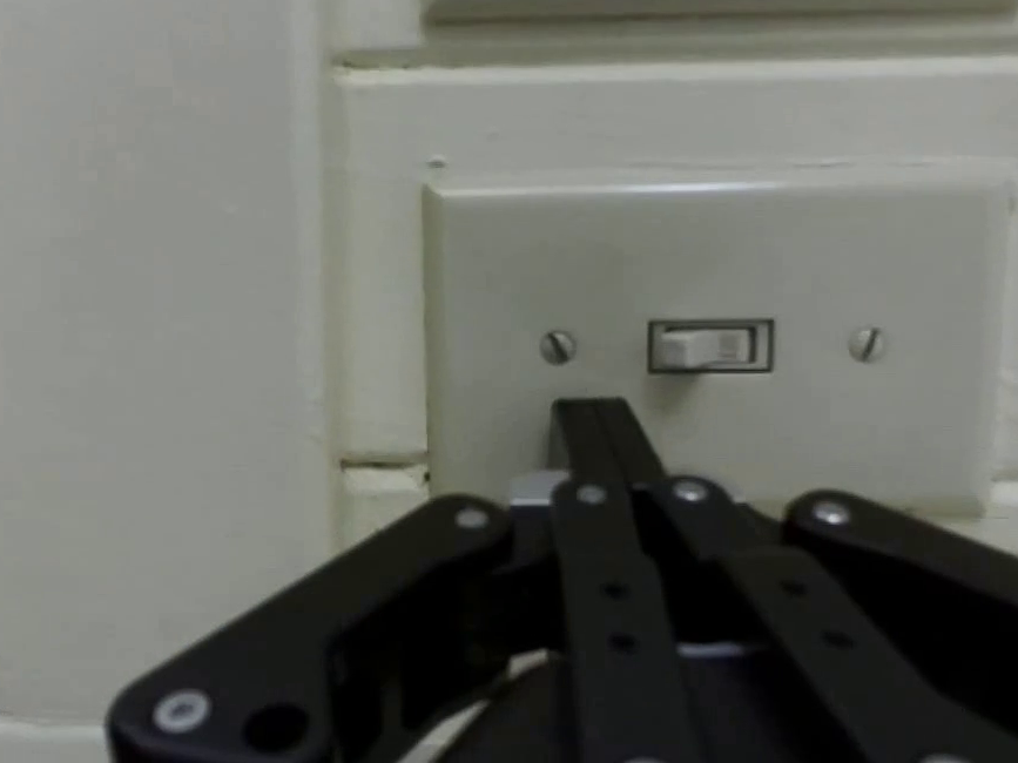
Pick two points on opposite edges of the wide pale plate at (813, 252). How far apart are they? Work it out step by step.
Physical span ≈ 11.0 cm
Opposite edges: (427, 339), (997, 339)
Span in pixels = 997 - 427 = 570 px
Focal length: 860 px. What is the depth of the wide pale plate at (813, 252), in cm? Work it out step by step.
Distance = focal length · physical span / span in pixels = 860 · 11.0 / 570 = 16.6 cm
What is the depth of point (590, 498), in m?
0.126
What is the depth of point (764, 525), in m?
0.126
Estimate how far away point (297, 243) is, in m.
0.162
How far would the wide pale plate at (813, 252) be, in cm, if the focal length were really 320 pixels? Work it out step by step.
Distance = focal length · physical span / span in pixels = 320 · 11.0 / 570 = 6.2 cm
